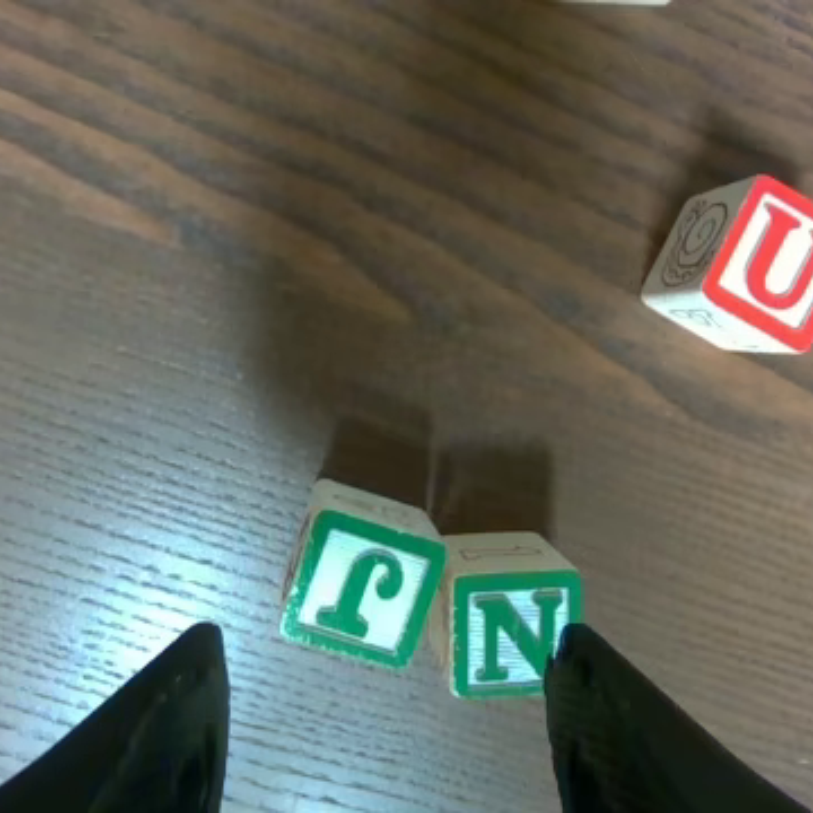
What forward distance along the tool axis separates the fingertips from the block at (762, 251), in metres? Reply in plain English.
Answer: The forward offset of the block at (762, 251) from the gripper's fingertips along the approach axis is 0.089 metres.
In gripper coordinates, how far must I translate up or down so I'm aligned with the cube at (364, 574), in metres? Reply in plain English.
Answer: The TCP, moving up or down in the end effector's frame to center on the cube at (364, 574), needs to go 0.029 metres down.
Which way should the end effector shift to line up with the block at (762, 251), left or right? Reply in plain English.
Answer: From the hand's current position, the block at (762, 251) is to the right.
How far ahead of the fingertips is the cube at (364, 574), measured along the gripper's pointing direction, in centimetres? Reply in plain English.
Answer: The cube at (364, 574) lies ahead of the gripper tips, along the gripper axis, by 5.5 centimetres.
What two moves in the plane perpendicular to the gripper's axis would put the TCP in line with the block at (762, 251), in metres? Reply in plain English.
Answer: To center the block at (762, 251) on the tool axis, the gripper moves 0.084 metres to the right and 0.033 metres up.
